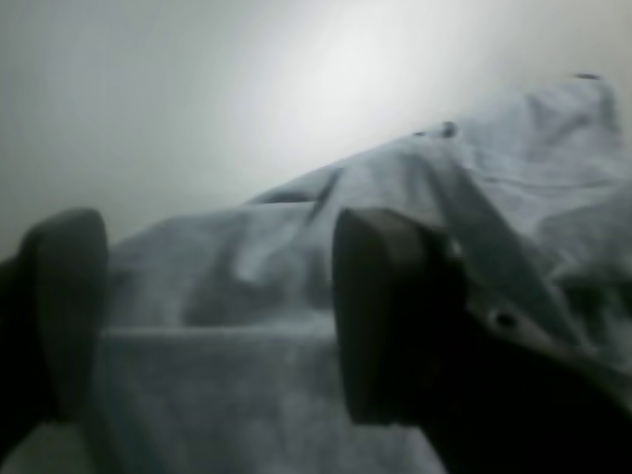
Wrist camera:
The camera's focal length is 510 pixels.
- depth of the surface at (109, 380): 18 cm
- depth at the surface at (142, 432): 18 cm
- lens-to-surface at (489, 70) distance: 42 cm
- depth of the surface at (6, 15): 22 cm
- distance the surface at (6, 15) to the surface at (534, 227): 32 cm
